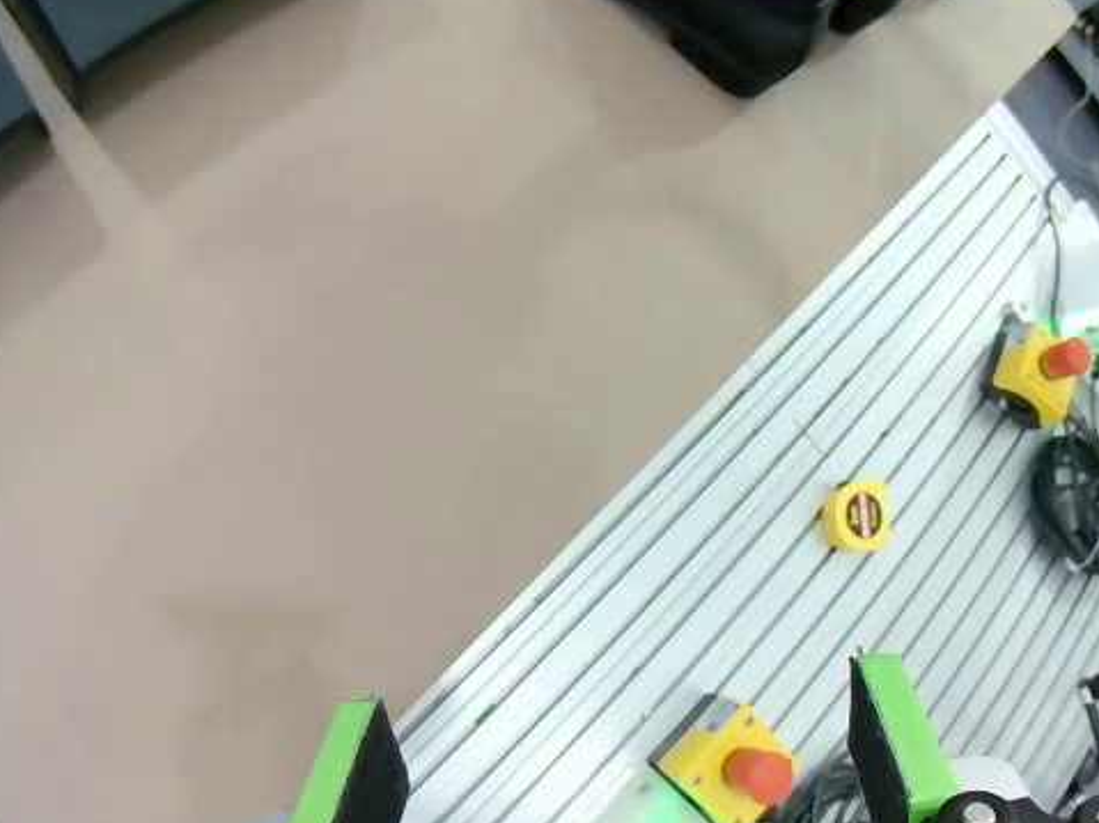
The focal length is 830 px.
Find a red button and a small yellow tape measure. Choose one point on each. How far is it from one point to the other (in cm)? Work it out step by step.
Red button: at (758, 773), depth ~ 52.2 cm
Small yellow tape measure: at (854, 514), depth ~ 67.0 cm
Difference across the image ~ 19.3 cm
Depth difference = 67.0 - 52.2 = 14.8 cm
Total distance = sqrt(difference across the image**2 + depth difference**2) = sqrt(19.3**2 + 14.8**2) = 24.3 cm
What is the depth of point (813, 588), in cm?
67.1
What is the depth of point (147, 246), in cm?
38.8
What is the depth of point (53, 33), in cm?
31.7
